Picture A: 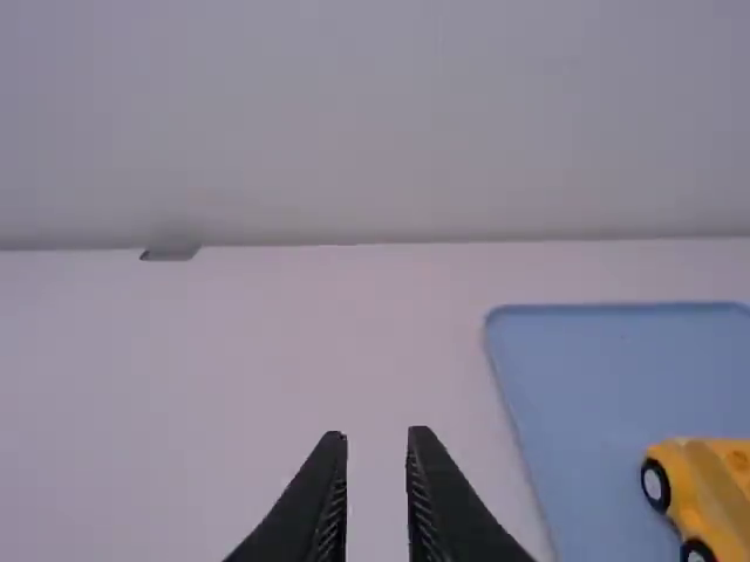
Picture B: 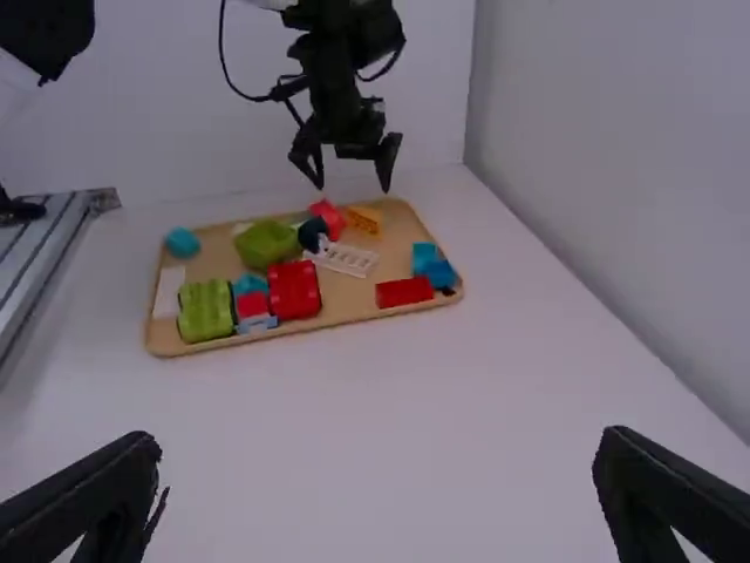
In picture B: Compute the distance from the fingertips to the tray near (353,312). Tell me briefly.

Looks like 17.6 in.

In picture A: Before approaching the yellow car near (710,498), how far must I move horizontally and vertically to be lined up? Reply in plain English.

6.9 in to the right and 5.2 in down in the tool frame.

